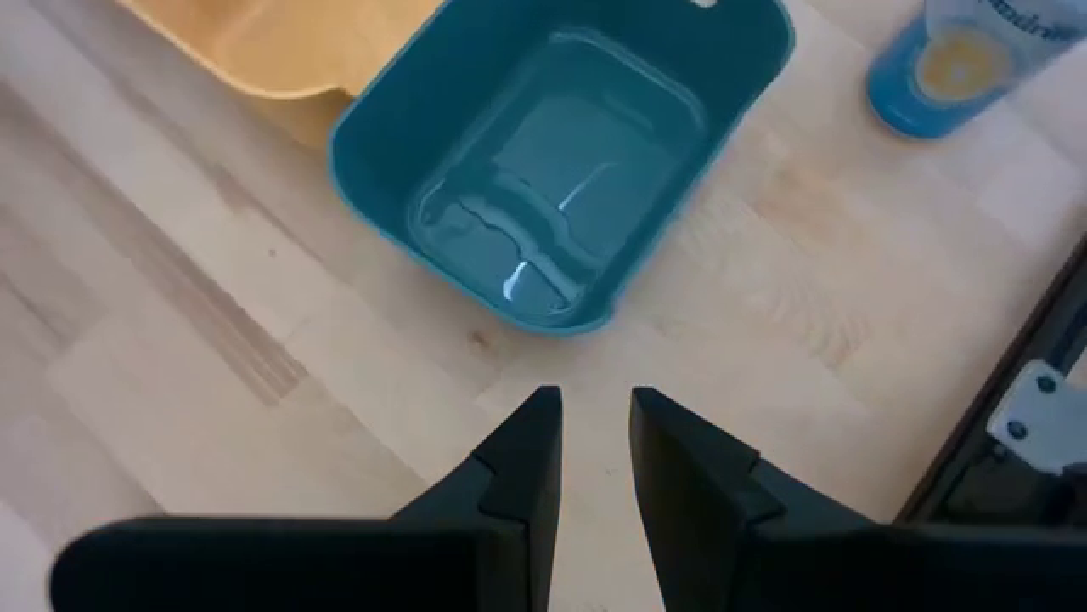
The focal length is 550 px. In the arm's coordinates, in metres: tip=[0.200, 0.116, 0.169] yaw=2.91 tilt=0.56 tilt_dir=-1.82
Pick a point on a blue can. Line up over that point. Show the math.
Blue can: pixel (972, 45)
Going straight down, the gripper lands at: (561, 414)
Error right in the image ≈ 0.199 m
Error up in the image ≈ 0.177 m
Image right, in the arm's axes = (cos(yaw), sin(yaw)) = (cos(2.91), sin(2.91)) = (-0.973, 0.230)
Image up, in the arm's axes = (-sin(yaw), cos(yaw)) = (-0.230, -0.973)
Move = error right × image right + error up × image up = 0.199 × (-0.973, 0.230) + 0.177 × (-0.230, -0.973) = (-0.234, -0.126) m
Target = tip + move = (0.200, 0.116) + (-0.234, -0.126) = (-0.034, -0.010) m
Length of the move = √((-0.234)² + (-0.126)²) = 0.266 m
Lined up already (within 0.02 m)? 0.266 ≥ 0.02, so no
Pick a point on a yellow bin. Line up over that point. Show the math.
Yellow bin: pixel (299, 51)
Going straight down, the gripper lands at: (561, 414)
Error right in the image ≈ -0.157 m
Error up in the image ≈ 0.214 m
Image right, in the arm's axes = (cos(yaw), sin(yaw)) = (cos(2.91), sin(2.91)) = (-0.973, 0.230)
Image up, in the arm's axes = (-sin(yaw), cos(yaw)) = (-0.230, -0.973)
Move = error right × image right + error up × image up = -0.157 × (-0.973, 0.230) + 0.214 × (-0.230, -0.973) = (0.104, -0.244) m
Target = tip + move = (0.200, 0.116) + (0.104, -0.244) = (0.304, -0.128) m
Length of the move = √(0.104² + (-0.244)²) = 0.265 m
Lined up already (within 0.02 m)? 0.265 ≥ 0.02, so no
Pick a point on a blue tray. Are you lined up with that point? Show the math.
Blue tray: pixel (530, 136)
Going straight down, the gripper lands at: (561, 414)
Error right in the image ≈ -0.018 m
Error up in the image ≈ 0.159 m
Image right, in the arm's axes = (cos(yaw), sin(yaw)) = (cos(2.91), sin(2.91)) = (-0.973, 0.230)
Image up, in the arm's axes = (-sin(yaw), cos(yaw)) = (-0.230, -0.973)
Move = error right × image right + error up × image up = -0.018 × (-0.973, 0.230) + 0.159 × (-0.230, -0.973) = (-0.019, -0.159) m
Target = tip + move = (0.200, 0.116) + (-0.019, -0.159) = (0.181, -0.043) m
Length of the move = √((-0.019)² + (-0.159)²) = 0.160 m
Lined up (within 0.02 m)? 0.160 ≥ 0.02, so no
